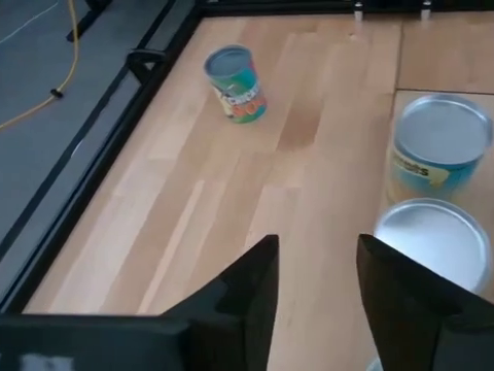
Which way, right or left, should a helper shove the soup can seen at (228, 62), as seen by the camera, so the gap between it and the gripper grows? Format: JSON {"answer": "left"}
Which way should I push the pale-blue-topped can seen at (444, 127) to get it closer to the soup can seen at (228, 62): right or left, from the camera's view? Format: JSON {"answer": "left"}
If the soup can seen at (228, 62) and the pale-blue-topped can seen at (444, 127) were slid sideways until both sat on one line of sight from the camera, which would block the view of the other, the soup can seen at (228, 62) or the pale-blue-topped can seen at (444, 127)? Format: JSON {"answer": "the pale-blue-topped can"}
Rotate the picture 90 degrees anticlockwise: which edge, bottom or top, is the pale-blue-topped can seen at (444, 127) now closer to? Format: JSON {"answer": "top"}
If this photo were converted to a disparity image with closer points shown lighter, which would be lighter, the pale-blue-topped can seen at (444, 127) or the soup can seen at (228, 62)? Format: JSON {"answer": "the pale-blue-topped can"}
